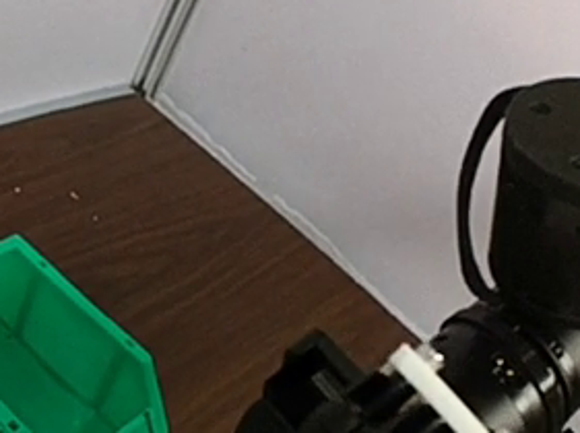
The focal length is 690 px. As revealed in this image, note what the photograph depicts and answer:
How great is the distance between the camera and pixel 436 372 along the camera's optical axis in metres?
0.218

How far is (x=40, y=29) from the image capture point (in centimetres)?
71.1

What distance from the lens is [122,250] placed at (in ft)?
2.123

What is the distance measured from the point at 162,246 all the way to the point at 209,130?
0.920 feet

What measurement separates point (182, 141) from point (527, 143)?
27.02 inches

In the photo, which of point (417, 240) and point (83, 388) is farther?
point (417, 240)

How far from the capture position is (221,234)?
0.739 metres

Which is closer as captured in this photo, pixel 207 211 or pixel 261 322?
pixel 261 322

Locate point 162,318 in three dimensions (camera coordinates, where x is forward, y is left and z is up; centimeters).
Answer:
(60.2, 11.3, -8.9)

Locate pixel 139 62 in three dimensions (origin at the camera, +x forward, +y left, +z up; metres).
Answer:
(0.903, 0.198, 0.209)

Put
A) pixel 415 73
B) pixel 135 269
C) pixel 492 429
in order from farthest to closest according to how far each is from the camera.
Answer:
1. pixel 415 73
2. pixel 135 269
3. pixel 492 429

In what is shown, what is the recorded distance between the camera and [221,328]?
0.628 metres

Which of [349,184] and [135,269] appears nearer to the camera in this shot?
[135,269]

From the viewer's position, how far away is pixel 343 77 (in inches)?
31.36

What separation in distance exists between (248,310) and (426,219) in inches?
9.67

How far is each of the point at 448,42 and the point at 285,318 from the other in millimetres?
340

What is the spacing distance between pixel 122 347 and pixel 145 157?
363mm

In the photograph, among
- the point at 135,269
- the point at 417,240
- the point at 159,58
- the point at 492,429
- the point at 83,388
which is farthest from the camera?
the point at 159,58

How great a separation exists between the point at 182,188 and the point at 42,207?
0.575ft

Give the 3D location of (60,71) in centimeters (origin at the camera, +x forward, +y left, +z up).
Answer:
(78.6, 26.8, 17.9)

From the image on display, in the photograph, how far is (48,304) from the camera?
0.481 metres

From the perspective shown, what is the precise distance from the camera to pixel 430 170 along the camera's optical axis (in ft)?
2.525

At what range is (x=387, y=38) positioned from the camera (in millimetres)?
755
